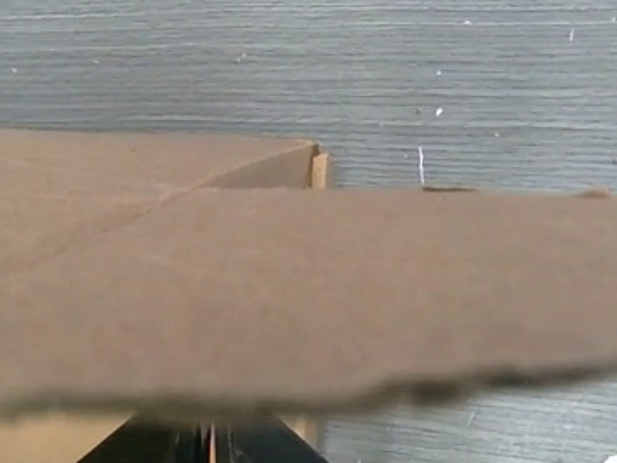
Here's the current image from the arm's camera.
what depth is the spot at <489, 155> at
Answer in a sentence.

From the look of it, the spot at <489, 155> is 31.1 centimeters from the camera.

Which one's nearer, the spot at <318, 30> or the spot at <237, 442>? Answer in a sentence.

In the comparison between the spot at <318, 30> and the spot at <237, 442>, the closer to the camera is the spot at <237, 442>.

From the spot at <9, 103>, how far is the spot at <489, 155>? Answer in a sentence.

Measured point to point, the spot at <9, 103> and the spot at <489, 155> are 23.1 centimeters apart.

